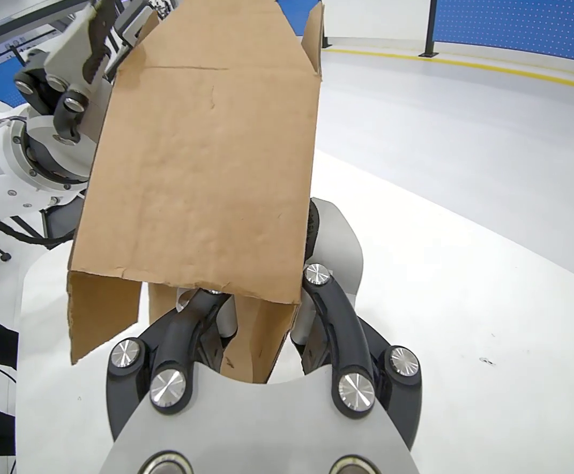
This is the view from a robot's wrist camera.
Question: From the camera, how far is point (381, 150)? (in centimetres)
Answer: That's 162.4 centimetres.

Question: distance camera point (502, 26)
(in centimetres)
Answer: 185.6 centimetres.

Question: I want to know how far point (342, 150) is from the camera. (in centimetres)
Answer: The camera is 170.8 centimetres from point (342, 150).

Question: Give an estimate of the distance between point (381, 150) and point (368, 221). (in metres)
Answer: I get 1.439 metres.

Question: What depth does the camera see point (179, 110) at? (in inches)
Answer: 4.0 inches.

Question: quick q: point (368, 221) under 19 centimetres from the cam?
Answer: No

